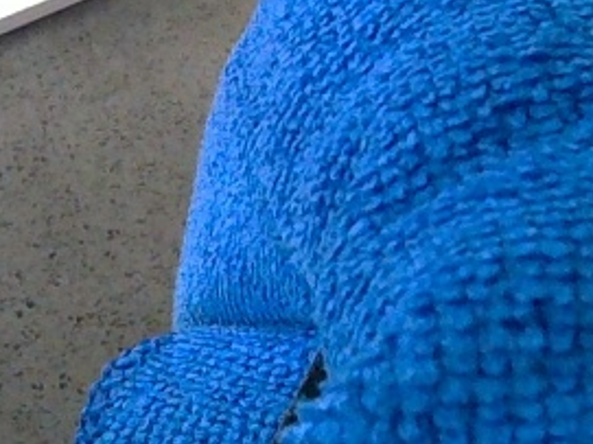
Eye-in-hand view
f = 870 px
Input: Pixel [556, 106] and pixel [364, 320]: distance? (Unit: m) Roughly is fine.
Output: 0.02
Input: Range to pixel [230, 3]? (Unit: m) Roughly is fine.
Output: 0.43
Input: How far does pixel [419, 53] lie from the point of view of this shot? (Unit: m) Roughly is fine.
Output: 0.07
Input: Does pixel [556, 106] lie farther from the camera than pixel [77, 342]? Return a boolean.
Output: False
Input: How far does the camera sit from pixel [364, 320]? (Unit: m) Roughly is fine.
Output: 0.07
Input: distance camera pixel [20, 416]
(Unit: m) Roughly is fine.
Output: 0.30
Input: What is the depth value of pixel [40, 278]? (Unit: m) Roughly is fine.
Output: 0.33
